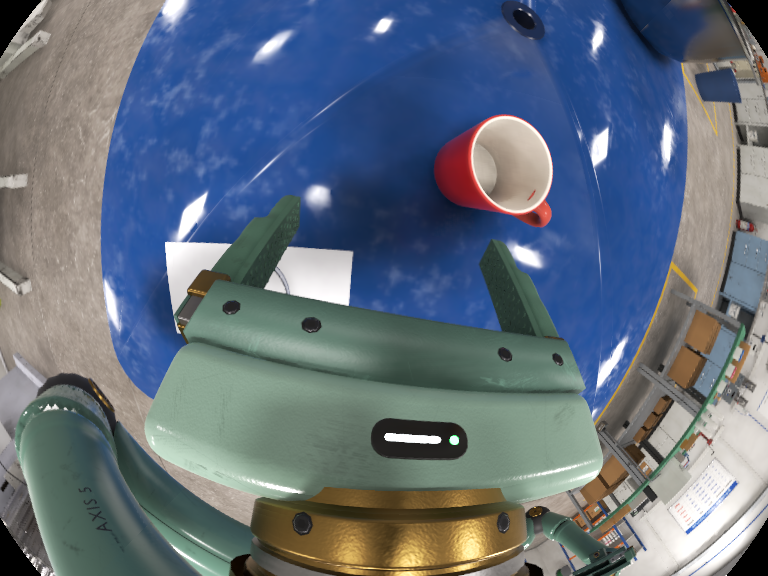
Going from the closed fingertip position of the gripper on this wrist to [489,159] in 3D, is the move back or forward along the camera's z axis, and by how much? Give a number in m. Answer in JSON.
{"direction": "forward", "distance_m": 0.104}

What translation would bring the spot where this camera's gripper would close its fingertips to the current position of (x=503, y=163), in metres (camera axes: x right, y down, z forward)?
(0.116, -0.096, 0.090)

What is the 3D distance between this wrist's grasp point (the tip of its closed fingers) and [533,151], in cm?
15.2

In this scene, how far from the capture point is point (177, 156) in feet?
0.70

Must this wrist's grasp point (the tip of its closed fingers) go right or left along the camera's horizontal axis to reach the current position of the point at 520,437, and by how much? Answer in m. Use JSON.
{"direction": "right", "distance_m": 0.023}

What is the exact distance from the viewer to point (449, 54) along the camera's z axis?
214 mm

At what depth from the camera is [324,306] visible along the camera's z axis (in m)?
0.07

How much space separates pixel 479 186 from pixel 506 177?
0.10 m

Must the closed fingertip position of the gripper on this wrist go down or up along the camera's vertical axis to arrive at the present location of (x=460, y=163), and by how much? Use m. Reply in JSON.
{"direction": "up", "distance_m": 0.062}

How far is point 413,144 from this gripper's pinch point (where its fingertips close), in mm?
152

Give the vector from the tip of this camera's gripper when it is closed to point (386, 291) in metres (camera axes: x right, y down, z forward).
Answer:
(-0.004, 0.036, 0.146)

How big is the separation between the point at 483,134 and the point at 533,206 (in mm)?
88

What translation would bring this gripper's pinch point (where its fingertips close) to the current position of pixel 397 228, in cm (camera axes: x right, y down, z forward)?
(0.7, -2.9, 12.5)

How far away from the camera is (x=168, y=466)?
55.64 inches

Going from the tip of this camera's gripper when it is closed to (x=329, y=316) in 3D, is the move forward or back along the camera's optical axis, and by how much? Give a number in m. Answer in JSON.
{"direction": "back", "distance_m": 0.086}

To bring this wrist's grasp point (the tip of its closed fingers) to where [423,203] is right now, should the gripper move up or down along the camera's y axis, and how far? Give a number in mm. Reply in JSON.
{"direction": "up", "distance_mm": 55}

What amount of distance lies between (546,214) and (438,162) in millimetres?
112

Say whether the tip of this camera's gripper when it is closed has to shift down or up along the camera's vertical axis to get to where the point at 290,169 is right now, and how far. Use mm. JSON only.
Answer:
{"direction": "up", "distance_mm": 86}

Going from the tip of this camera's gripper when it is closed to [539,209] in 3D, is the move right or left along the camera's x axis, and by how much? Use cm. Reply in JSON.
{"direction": "right", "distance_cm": 12.5}

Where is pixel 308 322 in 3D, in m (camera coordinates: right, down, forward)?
(-0.017, 0.008, 0.060)
